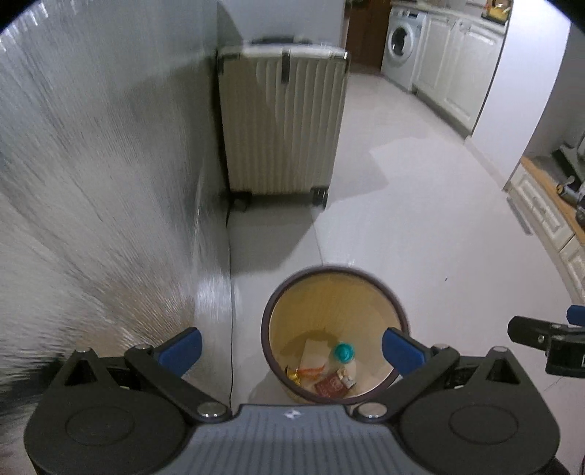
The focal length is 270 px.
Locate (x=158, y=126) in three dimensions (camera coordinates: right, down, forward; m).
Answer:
(-0.132, -0.139, 0.221)

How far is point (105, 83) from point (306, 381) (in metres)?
0.649

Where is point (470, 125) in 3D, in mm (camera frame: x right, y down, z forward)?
(1167, -933, 1336)

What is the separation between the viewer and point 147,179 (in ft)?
0.669

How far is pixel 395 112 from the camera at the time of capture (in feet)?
5.188

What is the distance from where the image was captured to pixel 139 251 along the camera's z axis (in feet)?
0.616

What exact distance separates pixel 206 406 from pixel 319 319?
572mm

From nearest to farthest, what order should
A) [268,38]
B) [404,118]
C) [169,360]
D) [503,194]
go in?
1. [169,360]
2. [268,38]
3. [503,194]
4. [404,118]

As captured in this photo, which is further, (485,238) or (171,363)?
(485,238)

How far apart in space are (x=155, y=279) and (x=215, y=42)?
0.698 metres

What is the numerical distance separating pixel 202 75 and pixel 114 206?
445 millimetres

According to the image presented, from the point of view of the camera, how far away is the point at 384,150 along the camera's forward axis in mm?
1231

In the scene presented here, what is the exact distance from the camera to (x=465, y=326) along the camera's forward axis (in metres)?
0.709

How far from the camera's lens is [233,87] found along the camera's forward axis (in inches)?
22.55

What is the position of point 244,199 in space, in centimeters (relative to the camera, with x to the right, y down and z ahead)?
(-16.4, -22.9, 89.9)

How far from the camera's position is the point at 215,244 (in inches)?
21.85

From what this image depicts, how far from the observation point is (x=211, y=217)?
0.543 meters

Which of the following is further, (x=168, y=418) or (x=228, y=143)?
(x=228, y=143)

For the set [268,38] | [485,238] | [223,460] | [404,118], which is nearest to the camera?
[223,460]

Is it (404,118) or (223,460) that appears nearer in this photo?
(223,460)

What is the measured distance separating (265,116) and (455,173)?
1067 mm

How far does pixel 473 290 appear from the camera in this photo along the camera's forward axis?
78.5cm

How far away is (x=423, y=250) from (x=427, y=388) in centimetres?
90.5
